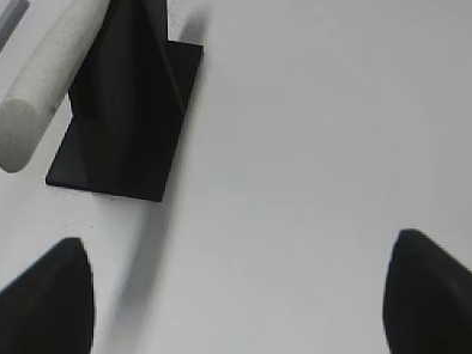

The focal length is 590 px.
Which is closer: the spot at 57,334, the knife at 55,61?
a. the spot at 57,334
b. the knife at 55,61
a.
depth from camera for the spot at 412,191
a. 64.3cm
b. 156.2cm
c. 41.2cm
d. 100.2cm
c.
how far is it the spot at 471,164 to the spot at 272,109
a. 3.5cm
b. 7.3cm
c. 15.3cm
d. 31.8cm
c.
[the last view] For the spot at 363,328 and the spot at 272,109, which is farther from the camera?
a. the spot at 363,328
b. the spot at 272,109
b.
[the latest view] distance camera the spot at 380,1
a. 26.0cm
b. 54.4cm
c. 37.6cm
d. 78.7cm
b.
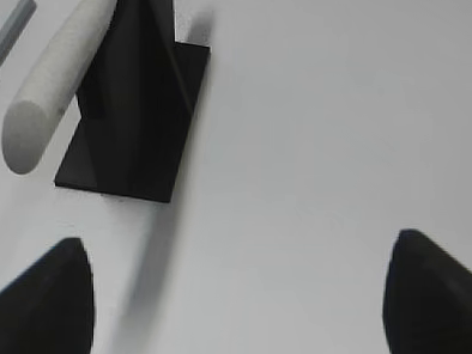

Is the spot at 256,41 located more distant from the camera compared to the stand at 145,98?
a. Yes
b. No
a.
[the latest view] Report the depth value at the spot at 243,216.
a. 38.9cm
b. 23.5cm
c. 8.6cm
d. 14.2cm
a.
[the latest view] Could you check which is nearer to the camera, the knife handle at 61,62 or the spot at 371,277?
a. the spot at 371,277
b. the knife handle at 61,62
b.
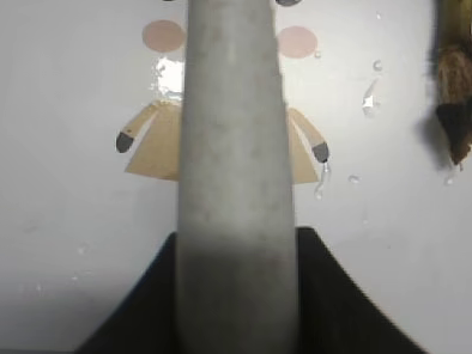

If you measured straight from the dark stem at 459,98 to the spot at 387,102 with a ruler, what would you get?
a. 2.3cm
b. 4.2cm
a.
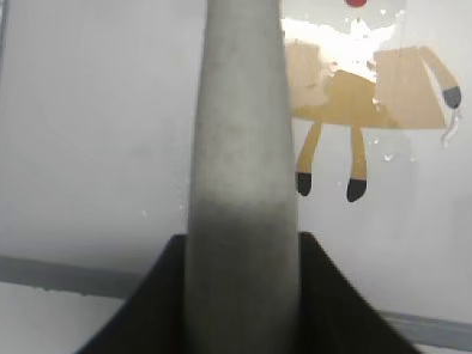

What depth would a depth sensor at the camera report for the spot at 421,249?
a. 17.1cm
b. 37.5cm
a.
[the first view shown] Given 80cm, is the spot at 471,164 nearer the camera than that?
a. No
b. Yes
b.
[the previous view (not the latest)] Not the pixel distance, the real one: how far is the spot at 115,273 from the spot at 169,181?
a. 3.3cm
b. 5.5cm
a.
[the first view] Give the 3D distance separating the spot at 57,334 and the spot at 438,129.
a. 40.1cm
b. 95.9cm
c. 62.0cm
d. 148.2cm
a.
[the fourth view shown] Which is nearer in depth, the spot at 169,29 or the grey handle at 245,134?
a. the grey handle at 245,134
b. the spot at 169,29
a.
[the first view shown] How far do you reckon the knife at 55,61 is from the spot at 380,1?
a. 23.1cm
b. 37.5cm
b.
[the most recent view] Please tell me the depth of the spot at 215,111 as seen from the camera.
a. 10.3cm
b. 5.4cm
a.
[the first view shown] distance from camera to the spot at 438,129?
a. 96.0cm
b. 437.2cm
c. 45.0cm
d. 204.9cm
c.
